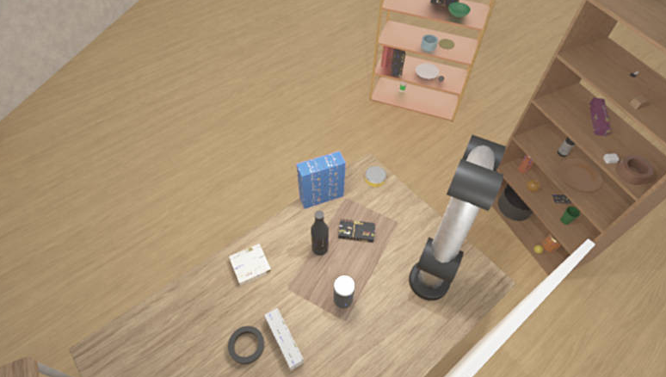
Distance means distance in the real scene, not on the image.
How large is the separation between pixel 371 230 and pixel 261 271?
0.41m

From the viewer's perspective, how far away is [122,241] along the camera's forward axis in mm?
2269

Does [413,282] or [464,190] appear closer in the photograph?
[464,190]

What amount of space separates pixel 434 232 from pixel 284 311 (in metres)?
0.61

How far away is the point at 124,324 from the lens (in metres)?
1.35

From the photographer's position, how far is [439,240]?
1.22 meters

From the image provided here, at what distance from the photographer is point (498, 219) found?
2378mm

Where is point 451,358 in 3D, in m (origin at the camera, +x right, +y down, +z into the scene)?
(0.548, 0.785, 1.946)

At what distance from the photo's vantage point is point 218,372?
1270 millimetres

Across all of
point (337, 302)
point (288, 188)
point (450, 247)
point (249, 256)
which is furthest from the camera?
point (288, 188)

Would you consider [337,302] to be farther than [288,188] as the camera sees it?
No

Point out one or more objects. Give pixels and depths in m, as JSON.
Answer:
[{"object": "box", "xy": [321, 179], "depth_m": 1.487}, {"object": "can", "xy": [375, 176], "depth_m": 1.650}]

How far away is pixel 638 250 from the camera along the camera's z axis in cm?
227.4

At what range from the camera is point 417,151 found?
265.5 centimetres

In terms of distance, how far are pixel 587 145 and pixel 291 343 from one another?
140.6cm

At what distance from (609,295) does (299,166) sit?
1778mm

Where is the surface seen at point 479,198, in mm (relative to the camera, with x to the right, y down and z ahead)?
(371, 25, 1056)

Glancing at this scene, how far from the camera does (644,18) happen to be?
1380 millimetres
